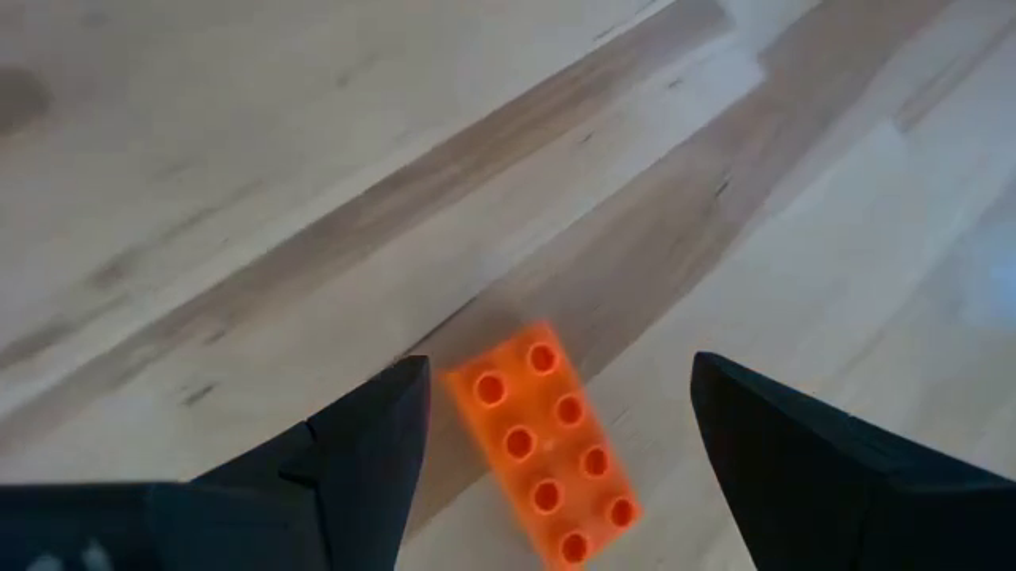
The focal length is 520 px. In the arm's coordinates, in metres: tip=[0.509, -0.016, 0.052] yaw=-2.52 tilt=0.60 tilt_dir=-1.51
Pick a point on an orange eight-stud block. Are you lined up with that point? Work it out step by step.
Orange eight-stud block: at (516, 387)
Where the gripper would land if lowered straight down: (516, 370)
Error right in the picture ≈ 0.000 m
Error up in the picture ≈ -0.005 m
Picture right, in the arm's axes = (cos(yaw), sin(yaw)) = (cos(-2.52), sin(-2.52)) = (-0.813, -0.582)
Picture up, in the arm's axes = (-sin(yaw), cos(yaw)) = (0.582, -0.813)
Move = error right * picture right + error up * picture up = 0.000 * (-0.813, -0.582) + (-0.005) * (0.582, -0.813) = (-0.003, 0.004) m
New position = tip + move = (0.509, -0.016) + (-0.003, 0.004) = (0.506, -0.012) m
Length of the move = sqrt((-0.003)^2 + 0.004^2) = 0.005 m
Lined up (within 0.02 m)? 0.005 < 0.02, so yes
